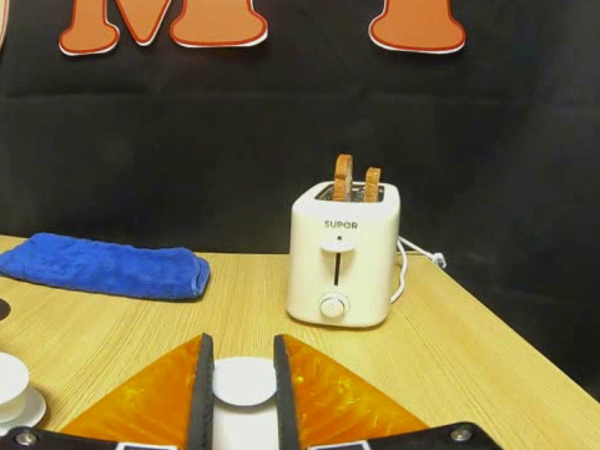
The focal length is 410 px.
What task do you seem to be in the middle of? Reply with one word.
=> Toasting
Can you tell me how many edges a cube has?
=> A cube has twelve edges.
Which is closer to where the photo was taken from, the blue cloth at pixel column 96, row 267 or the spot at pixel column 418, row 248?
=> blue cloth at pixel column 96, row 267
What distance is the toaster at pixel column 341, row 256 from the camera at (inches)? Roughly is fine.
=> 17
distance camera the spot at pixel column 0, row 40
Report lengths in inches. Roughly is fine.
=> 20
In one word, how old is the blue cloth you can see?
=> Unknown
camera to the spot at pixel column 403, row 291 distance pls
Report lengths in inches. Roughly is fine.
=> 21
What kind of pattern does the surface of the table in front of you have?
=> Light wood grain
